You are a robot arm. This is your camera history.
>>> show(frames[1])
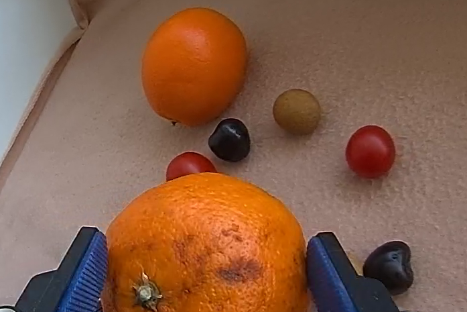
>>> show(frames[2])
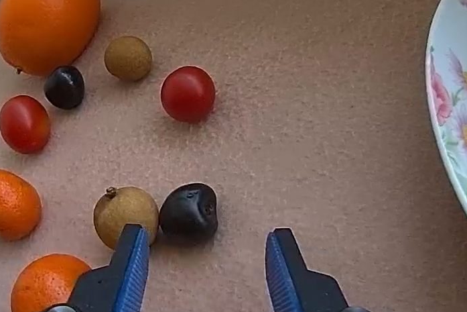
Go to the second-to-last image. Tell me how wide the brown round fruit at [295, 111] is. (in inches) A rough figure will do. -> 1 inch
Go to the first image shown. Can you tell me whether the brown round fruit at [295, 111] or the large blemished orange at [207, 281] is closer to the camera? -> Pretty sure it's the large blemished orange.
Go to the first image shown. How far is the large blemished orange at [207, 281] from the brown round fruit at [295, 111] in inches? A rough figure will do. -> approx 5 inches
